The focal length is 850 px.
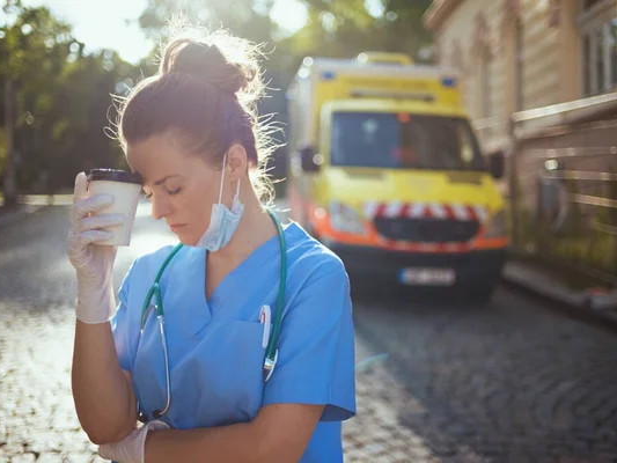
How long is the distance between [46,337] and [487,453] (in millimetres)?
4143

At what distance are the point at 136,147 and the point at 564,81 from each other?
13800mm

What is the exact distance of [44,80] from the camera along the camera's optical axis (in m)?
8.17

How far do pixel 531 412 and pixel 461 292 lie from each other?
162 inches

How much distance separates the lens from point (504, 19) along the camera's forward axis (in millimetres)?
18318

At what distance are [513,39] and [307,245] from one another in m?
17.4

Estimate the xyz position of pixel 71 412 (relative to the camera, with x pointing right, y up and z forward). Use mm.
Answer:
(-1379, -1053, 4983)

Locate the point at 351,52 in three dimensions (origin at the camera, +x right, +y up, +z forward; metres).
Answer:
(2.25, 9.41, 44.95)

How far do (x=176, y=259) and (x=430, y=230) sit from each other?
6.97 m

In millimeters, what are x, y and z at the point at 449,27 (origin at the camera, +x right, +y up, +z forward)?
(4234, 6125, 25583)

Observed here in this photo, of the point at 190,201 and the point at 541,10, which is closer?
the point at 190,201

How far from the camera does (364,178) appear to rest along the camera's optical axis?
9.41 metres

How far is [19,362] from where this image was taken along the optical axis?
6233 mm

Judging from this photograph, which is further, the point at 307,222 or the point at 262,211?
the point at 307,222

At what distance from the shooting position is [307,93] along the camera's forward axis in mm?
12063

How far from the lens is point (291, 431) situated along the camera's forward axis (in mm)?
1931

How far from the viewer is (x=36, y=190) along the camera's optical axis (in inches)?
1644

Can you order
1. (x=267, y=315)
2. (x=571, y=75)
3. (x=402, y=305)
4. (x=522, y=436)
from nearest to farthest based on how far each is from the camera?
1. (x=267, y=315)
2. (x=522, y=436)
3. (x=402, y=305)
4. (x=571, y=75)

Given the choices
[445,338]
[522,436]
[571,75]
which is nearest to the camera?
[522,436]

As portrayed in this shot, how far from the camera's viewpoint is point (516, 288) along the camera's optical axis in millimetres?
10872

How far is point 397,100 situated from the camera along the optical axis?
11777 mm

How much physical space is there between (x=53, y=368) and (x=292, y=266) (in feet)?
14.6

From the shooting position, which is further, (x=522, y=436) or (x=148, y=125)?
(x=522, y=436)
